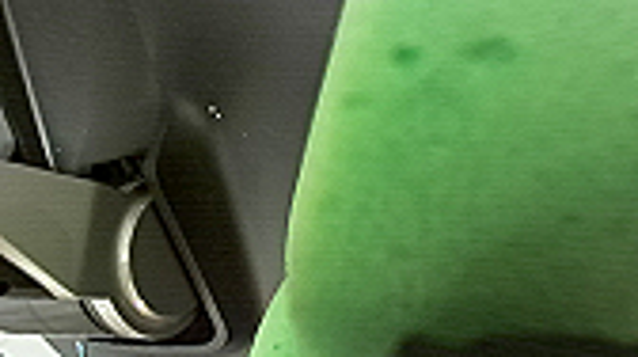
Depth ordering question: pixel (222, 336) in front of pixel (108, 176) relative to the camera? (yes/no)
Yes.
Pixel (180, 153) or pixel (66, 195): which one is nearer the camera?
Pixel (66, 195).
distance from camera to pixel (244, 320)? A rough figure will do.
About 304 mm.
camera to pixel (210, 305) distance pls
A rough figure will do.
About 281 mm.
Has pixel (20, 20) got more than 500 mm of space between it and the camera? (yes/no)
No.
How distant is pixel (244, 320) from pixel (180, 153)? A rough figure will do.
About 162 mm.
